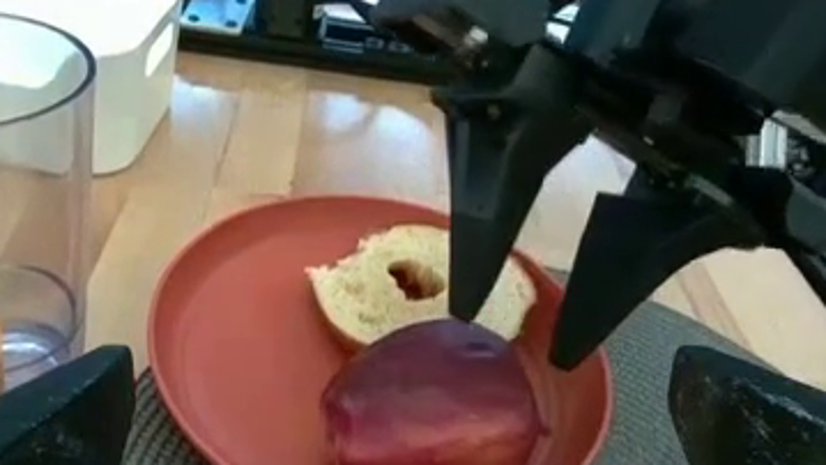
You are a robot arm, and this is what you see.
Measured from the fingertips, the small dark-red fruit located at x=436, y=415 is 0.154 metres away.
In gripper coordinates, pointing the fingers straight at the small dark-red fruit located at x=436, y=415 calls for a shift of 0.026 metres to the right and 0.087 metres down.
